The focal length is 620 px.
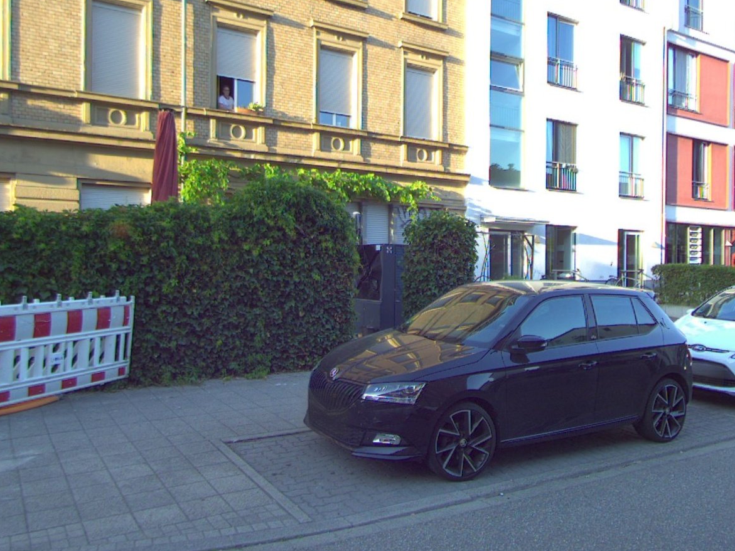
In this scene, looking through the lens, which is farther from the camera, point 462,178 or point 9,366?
point 462,178

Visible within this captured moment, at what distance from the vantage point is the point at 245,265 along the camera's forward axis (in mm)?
8366

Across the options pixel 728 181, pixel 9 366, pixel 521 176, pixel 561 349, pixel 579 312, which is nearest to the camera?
pixel 561 349

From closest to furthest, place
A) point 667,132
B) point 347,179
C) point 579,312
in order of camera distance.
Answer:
point 579,312 < point 347,179 < point 667,132

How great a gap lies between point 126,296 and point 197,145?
811 centimetres

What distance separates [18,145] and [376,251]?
800cm

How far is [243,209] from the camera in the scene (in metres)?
8.41

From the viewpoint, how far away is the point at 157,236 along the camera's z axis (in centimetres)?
781

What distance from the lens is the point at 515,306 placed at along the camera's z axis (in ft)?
17.4

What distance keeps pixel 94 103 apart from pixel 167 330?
827cm

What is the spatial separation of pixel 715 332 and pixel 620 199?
677 inches

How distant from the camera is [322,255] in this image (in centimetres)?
897

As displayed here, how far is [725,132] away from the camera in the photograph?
90.1 feet

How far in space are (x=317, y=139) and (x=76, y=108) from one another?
19.8ft

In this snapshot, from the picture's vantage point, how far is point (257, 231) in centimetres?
851

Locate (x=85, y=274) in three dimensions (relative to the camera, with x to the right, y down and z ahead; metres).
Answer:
(-3.38, -0.01, 7.34)

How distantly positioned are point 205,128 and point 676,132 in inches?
781

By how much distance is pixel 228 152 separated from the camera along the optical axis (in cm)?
1545

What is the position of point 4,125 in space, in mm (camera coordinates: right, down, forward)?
(-7588, -3011, 12705)

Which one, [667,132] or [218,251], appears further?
[667,132]

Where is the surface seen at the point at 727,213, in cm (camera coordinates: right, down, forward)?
(1600, -266, 2769)

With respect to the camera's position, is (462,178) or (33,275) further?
(462,178)

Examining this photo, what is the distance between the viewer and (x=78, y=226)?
24.0ft
